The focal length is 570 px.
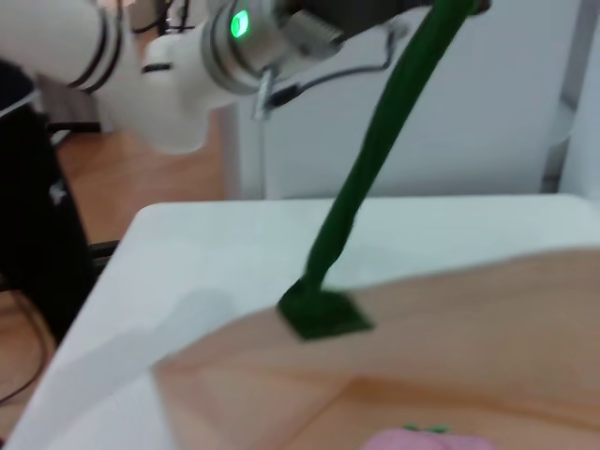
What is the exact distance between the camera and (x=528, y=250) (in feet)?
2.087

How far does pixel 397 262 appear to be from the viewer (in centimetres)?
62.4

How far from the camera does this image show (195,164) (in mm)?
2552

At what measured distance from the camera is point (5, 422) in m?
1.308

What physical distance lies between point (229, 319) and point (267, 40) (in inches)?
11.20

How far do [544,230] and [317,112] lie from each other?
1.011 ft

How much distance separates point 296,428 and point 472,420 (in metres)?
0.132

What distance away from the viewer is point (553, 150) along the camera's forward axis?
0.793m

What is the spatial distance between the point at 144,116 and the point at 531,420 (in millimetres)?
365

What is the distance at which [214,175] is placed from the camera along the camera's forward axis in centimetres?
244.7

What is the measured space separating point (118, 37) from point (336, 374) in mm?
294

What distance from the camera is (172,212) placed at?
0.736m

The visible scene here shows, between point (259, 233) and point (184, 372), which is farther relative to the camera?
point (259, 233)

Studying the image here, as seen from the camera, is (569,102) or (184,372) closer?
(184,372)

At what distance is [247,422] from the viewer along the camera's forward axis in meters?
0.415

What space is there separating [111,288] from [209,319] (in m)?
0.123

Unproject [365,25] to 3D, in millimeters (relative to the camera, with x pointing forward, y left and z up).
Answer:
(341, -35, 120)

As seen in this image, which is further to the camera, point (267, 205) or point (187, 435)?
point (267, 205)

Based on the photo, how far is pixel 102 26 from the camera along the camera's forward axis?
38.2cm

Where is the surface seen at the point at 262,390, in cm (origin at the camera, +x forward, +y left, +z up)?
(43.1, 3.3, -12.4)

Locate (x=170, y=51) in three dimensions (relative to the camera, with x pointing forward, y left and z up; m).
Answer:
(0.416, 0.099, 0.128)
